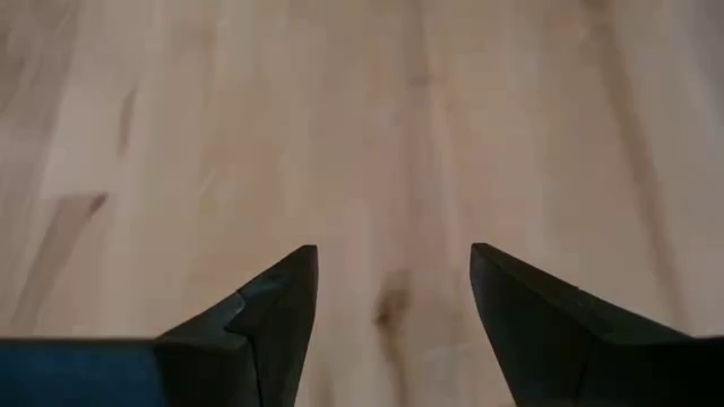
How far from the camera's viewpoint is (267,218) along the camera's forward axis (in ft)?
0.60

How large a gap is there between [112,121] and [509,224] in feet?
0.73

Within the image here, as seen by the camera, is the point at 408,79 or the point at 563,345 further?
the point at 408,79

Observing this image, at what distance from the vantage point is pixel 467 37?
211 millimetres

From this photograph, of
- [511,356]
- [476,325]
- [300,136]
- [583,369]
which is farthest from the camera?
[300,136]

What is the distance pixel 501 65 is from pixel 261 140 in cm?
14.0

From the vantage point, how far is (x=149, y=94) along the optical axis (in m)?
0.21

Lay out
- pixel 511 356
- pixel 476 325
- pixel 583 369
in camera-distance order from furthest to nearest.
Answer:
pixel 476 325
pixel 511 356
pixel 583 369

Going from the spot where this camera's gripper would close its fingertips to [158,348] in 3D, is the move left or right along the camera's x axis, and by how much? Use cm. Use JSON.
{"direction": "left", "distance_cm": 3.0}

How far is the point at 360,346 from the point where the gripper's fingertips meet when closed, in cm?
7.2

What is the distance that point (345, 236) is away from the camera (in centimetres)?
17.9

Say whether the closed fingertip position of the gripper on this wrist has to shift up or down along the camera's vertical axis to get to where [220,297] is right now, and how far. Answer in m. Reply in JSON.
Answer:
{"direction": "down", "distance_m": 0.026}

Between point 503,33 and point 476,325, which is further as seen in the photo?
point 503,33

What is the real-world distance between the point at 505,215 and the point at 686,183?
0.09 meters

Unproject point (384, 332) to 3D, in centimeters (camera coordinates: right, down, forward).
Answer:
(1.1, 5.8, 16.5)

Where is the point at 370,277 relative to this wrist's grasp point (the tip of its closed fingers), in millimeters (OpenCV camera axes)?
(-5, 16, 64)

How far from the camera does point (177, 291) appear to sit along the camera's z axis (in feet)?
0.58

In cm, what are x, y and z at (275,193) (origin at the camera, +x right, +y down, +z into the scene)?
(-4.3, -0.5, 18.8)

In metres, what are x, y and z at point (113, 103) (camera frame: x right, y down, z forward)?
(-0.143, -0.058, 0.210)

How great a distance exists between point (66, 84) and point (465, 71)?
23.5 centimetres

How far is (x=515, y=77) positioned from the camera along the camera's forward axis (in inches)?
7.92

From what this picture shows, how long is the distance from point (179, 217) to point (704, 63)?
11.51 inches

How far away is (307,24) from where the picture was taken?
219 mm

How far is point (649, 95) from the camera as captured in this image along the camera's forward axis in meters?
0.19

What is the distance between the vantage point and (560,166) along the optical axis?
184 mm

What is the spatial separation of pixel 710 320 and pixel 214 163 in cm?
24.6

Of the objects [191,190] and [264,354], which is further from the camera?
[191,190]
